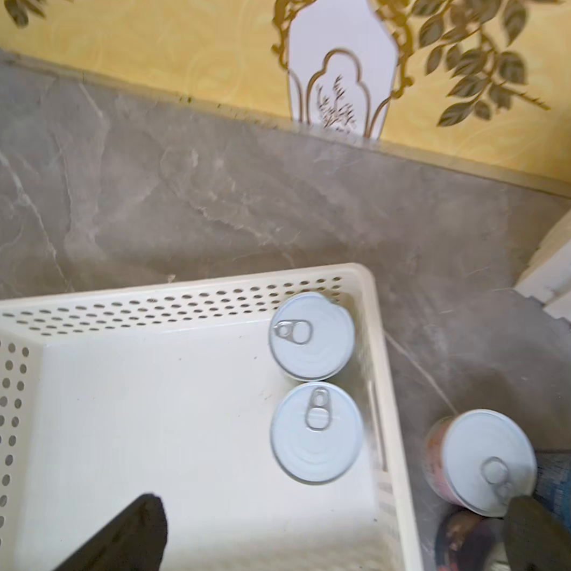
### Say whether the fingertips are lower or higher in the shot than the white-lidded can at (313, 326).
The fingertips are lower in the shot.

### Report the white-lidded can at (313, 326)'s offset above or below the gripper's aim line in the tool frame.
The gripper should go 65 mm down.

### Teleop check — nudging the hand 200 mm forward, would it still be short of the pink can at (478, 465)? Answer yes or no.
no

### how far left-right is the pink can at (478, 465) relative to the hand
Something like 118 mm to the right.

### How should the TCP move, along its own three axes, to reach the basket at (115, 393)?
Go 201 mm to the left, 135 mm down and 209 mm forward.

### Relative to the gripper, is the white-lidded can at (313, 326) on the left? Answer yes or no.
yes

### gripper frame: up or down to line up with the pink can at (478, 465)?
You'd move down.

